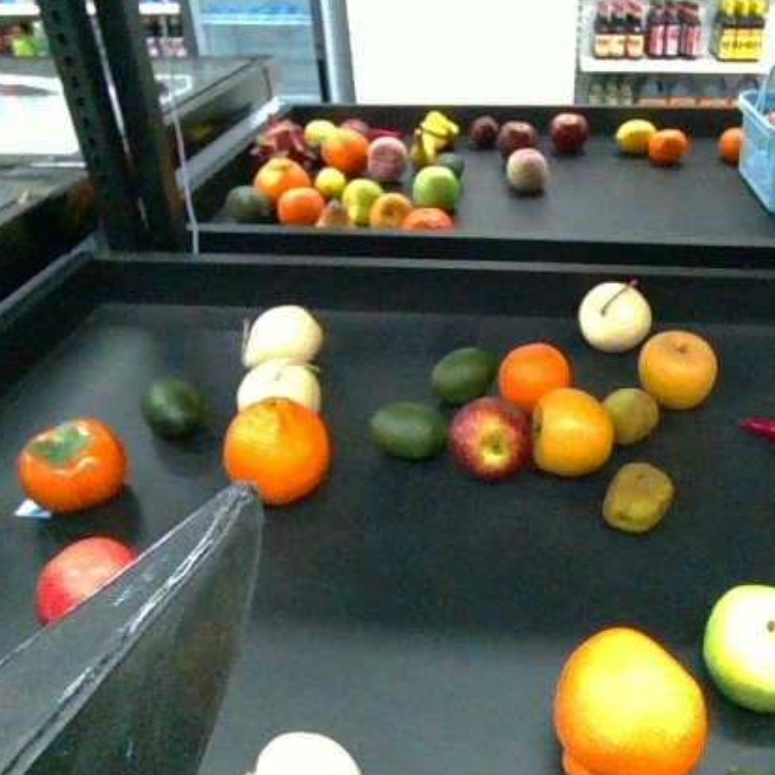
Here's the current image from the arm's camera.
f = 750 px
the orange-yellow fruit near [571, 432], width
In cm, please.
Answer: approximately 8 cm
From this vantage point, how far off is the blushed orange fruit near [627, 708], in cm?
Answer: approximately 46 cm
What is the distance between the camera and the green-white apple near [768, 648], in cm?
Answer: approximately 51 cm
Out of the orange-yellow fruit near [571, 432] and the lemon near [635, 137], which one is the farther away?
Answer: the lemon
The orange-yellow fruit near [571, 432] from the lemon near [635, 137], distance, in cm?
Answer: approximately 147 cm
